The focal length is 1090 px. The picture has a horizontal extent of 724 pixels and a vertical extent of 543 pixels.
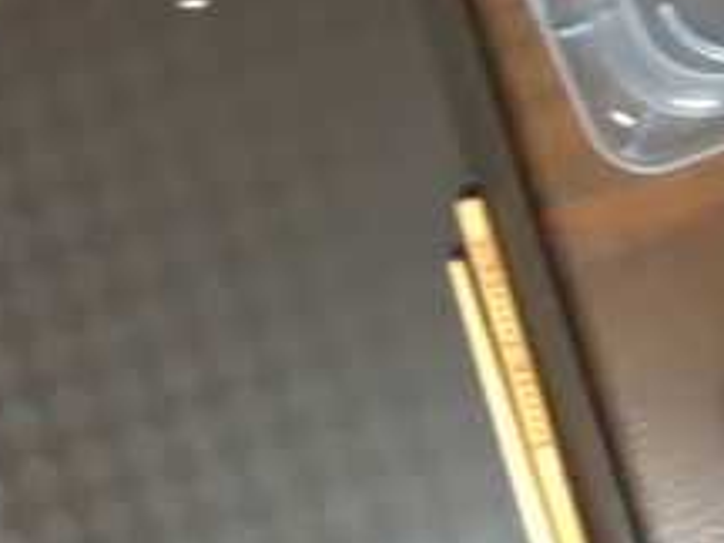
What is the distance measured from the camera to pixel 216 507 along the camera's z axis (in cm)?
33.6

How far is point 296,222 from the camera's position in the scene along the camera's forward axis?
32.5 cm

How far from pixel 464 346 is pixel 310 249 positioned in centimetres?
5.3

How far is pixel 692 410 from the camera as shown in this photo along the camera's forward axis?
29.8 cm

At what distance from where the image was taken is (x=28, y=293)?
1.143 ft

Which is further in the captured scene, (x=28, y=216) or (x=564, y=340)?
(x=28, y=216)

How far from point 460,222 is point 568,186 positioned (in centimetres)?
3.2

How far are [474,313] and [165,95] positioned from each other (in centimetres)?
10.9

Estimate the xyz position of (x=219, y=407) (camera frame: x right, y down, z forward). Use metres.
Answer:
(-0.040, 0.040, 0.334)

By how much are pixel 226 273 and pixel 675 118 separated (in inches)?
5.39

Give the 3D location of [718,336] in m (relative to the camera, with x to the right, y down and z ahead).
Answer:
(0.101, 0.018, 0.296)

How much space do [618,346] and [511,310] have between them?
1.28 inches

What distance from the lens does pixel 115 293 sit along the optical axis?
0.341m

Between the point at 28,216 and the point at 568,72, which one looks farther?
the point at 28,216

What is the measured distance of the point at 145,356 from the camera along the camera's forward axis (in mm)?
340

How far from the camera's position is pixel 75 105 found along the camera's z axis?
341 mm

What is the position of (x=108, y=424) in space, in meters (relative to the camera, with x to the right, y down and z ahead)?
(-0.073, 0.046, 0.344)

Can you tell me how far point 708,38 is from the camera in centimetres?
28.8

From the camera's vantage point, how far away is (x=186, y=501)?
1.110ft
